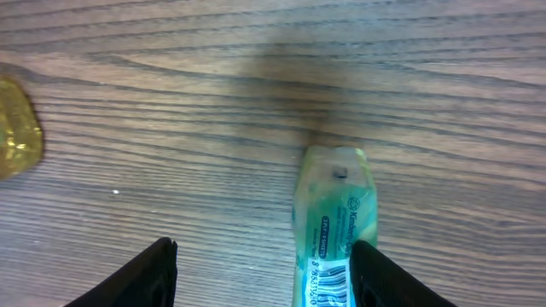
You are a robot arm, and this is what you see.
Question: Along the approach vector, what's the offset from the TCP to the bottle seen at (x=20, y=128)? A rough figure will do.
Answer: 0.07 m

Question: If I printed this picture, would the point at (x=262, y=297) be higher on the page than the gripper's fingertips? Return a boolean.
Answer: false

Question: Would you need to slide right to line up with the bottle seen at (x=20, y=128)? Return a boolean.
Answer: false

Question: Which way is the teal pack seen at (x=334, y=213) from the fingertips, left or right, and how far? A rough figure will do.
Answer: 0.02 m to the right

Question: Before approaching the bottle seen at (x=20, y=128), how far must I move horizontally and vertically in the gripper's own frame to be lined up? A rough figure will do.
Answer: 0.13 m to the left; 0.02 m up

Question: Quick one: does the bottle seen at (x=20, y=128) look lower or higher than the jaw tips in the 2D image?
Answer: higher

